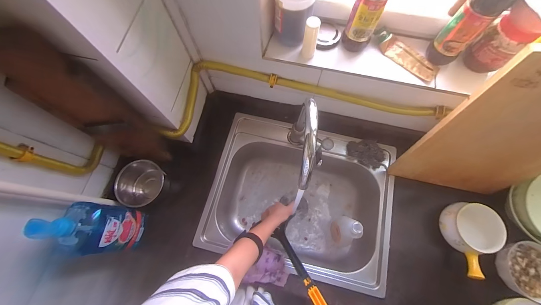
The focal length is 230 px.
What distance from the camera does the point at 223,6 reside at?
52.4cm

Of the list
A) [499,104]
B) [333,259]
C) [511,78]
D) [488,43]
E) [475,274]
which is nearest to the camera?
[511,78]

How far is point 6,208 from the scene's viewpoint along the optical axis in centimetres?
41.3

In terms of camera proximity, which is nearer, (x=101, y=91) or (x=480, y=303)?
(x=101, y=91)

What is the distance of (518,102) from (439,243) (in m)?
0.456

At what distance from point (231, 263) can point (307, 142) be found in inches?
9.93

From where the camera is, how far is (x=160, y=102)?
0.505 metres

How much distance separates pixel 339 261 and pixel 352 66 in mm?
626

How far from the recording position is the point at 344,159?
76.5 centimetres

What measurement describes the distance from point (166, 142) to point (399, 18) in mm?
667

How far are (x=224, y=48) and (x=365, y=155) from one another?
1.704 ft

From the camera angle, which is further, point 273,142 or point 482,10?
point 273,142

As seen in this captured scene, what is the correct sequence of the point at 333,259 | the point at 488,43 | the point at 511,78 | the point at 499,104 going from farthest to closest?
the point at 333,259, the point at 488,43, the point at 499,104, the point at 511,78

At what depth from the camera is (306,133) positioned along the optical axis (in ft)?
1.315

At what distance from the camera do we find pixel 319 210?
2.829ft

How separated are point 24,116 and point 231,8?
0.464 meters

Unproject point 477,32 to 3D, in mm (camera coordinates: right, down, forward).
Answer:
(398, -231, 440)

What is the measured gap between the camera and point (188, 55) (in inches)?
22.58

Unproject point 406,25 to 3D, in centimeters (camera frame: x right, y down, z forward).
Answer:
(31.2, -29.0, 52.2)

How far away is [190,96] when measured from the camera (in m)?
0.609

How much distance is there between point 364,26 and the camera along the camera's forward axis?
1.576 feet

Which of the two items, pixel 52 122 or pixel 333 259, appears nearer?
pixel 52 122

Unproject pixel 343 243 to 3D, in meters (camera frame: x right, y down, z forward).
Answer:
(0.220, 0.276, 0.692)
